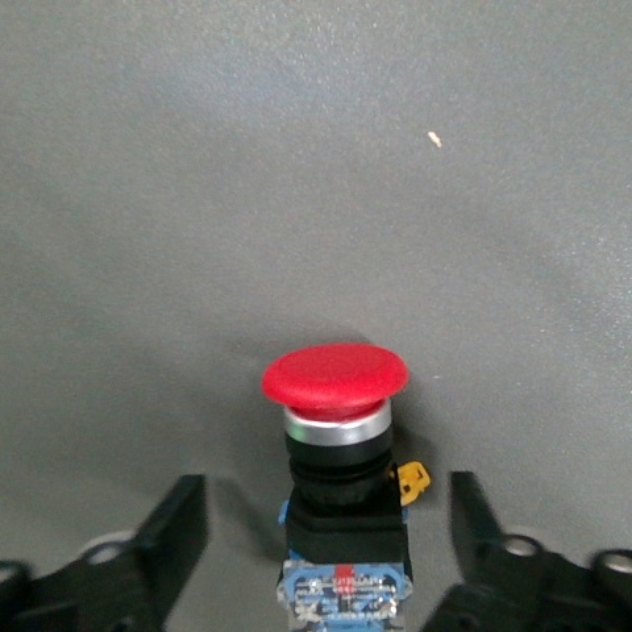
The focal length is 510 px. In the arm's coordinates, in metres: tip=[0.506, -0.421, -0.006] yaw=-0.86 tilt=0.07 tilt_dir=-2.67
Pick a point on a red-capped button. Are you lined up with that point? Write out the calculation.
Red-capped button: pixel (335, 395)
Spot straight below the gripper: (330, 514)
Error right in the picture ≈ 0.006 m
Error up in the picture ≈ 0.049 m
Picture right, in the arm's axes = (cos(yaw), sin(yaw)) = (cos(-0.86), sin(-0.86)) = (0.652, -0.758)
Picture up, in the arm's axes = (-sin(yaw), cos(yaw)) = (0.758, 0.652)
Move = error right × picture right + error up × picture up = 0.006 × (0.652, -0.758) + 0.049 × (0.758, 0.652) = (0.041, 0.027) m
Goal = tip + move = (0.506, -0.421) + (0.041, 0.027) = (0.547, -0.394) m
Length of the move = √(0.041² + 0.027²) = 0.049 m
Lined up (within 0.02 m)? 0.049 ≥ 0.02, so no
